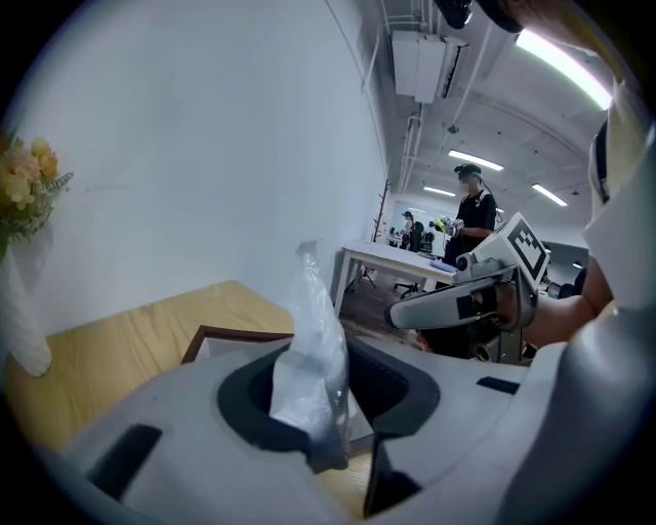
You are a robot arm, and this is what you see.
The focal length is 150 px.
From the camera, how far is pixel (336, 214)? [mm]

1013

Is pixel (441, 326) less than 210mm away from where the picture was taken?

Yes

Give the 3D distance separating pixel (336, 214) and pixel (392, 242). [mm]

2817

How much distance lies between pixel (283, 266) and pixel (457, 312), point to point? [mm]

607

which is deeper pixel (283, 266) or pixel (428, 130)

pixel (428, 130)

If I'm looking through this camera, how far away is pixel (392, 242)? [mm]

3438

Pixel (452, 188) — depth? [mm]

3138

